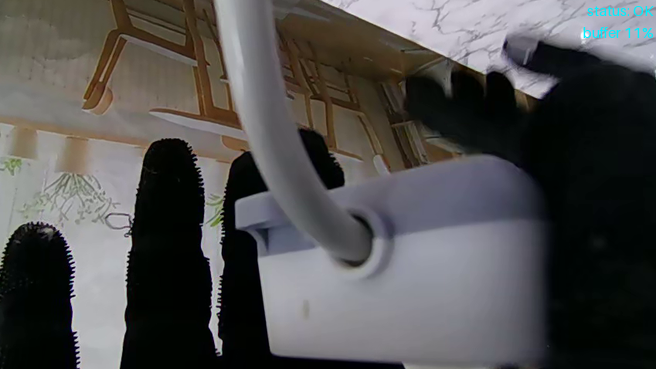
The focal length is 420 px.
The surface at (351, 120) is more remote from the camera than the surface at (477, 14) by thirty-four centimetres.
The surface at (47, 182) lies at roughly forty-five centimetres from the camera.
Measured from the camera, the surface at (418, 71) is one hundred twenty centimetres away.
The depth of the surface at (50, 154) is forty-six centimetres.
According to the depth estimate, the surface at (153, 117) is fifty-seven centimetres from the camera.
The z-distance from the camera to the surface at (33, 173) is forty-five centimetres.
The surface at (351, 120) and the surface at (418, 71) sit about forty-two centimetres from each other.
